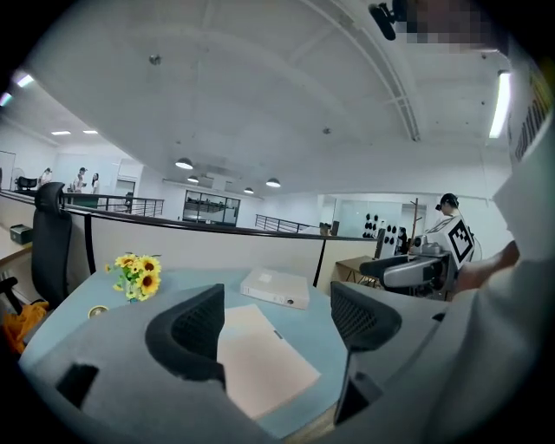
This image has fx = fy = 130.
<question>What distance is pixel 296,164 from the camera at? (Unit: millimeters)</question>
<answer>~5041mm</answer>
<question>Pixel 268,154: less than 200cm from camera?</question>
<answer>no</answer>
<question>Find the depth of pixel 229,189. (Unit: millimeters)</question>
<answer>~6874mm</answer>
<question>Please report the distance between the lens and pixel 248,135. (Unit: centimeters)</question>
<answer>~360.0cm</answer>
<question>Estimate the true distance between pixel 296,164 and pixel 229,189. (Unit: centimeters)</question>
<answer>~389.9cm</answer>
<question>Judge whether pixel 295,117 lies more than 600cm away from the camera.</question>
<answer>no</answer>
